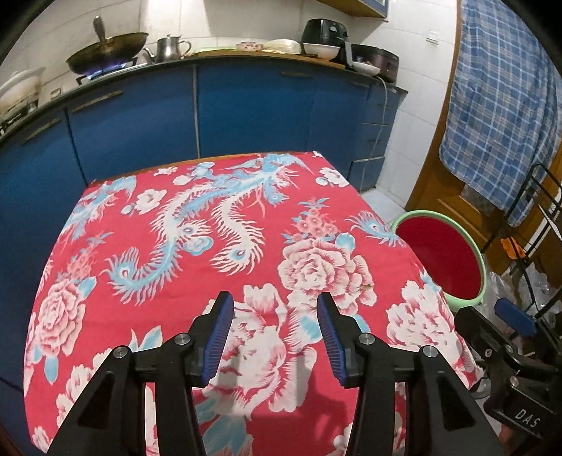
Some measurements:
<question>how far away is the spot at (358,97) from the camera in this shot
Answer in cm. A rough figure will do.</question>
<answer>approximately 89 cm</answer>
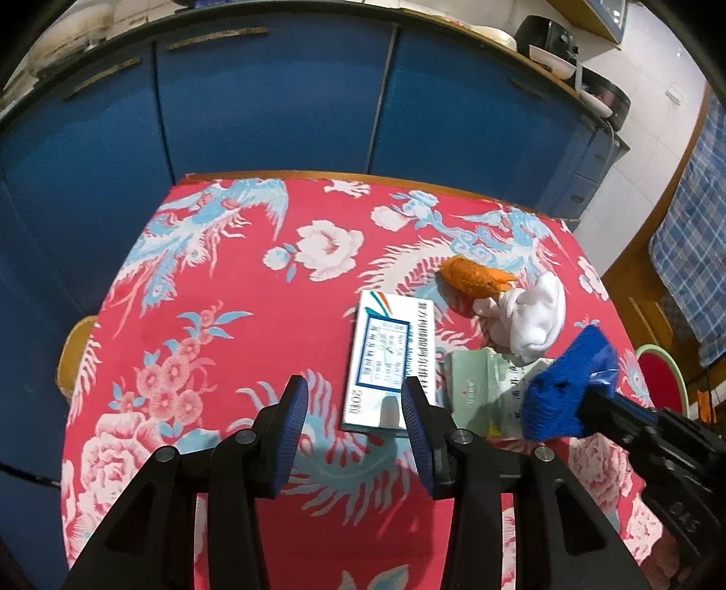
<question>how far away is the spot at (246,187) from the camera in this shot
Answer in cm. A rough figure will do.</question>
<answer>approximately 27 cm</answer>
